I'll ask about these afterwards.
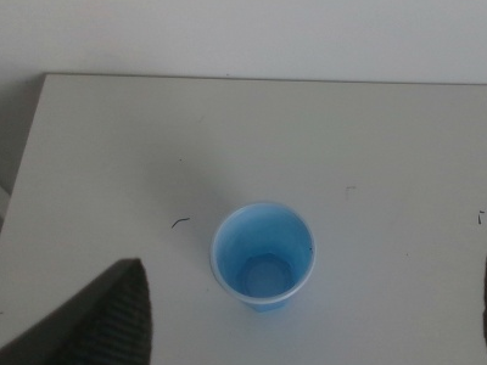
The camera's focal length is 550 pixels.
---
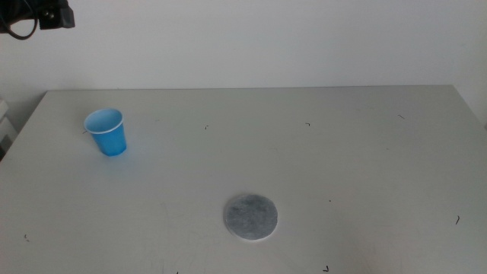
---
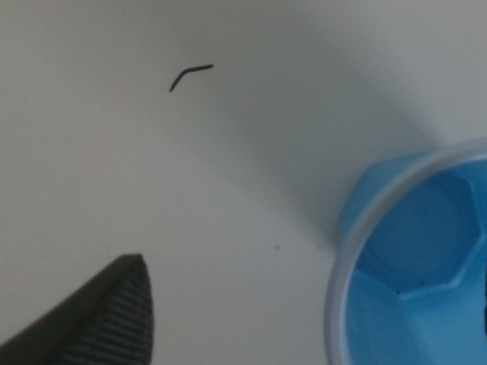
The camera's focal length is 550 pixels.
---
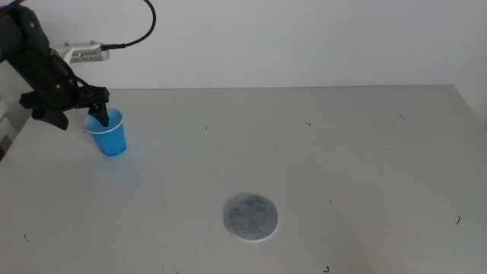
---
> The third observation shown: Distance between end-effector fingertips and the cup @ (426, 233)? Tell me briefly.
My estimate: 7.5 cm.
